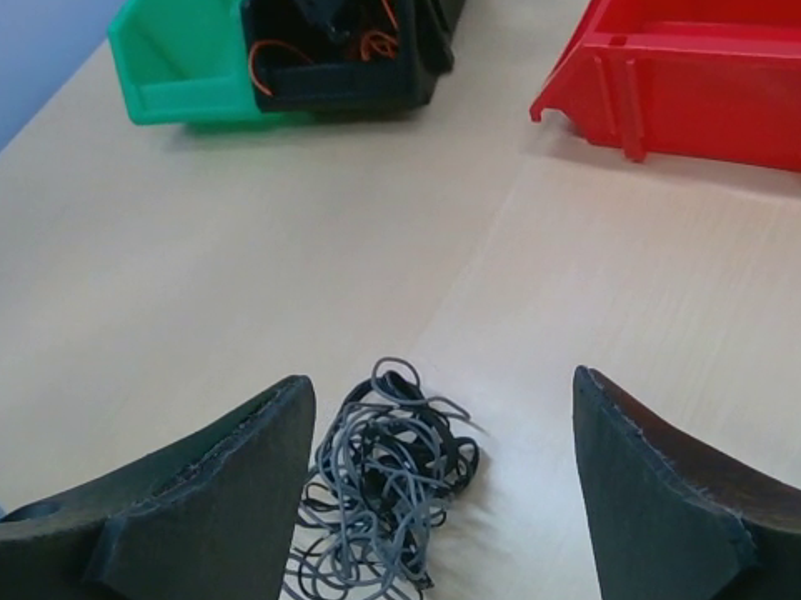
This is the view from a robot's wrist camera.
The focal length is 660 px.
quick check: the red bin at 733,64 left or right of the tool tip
right
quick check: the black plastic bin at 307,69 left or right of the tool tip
left
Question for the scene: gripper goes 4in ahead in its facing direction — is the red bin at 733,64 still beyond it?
yes
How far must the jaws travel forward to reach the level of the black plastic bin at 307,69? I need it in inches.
roughly 11.7in
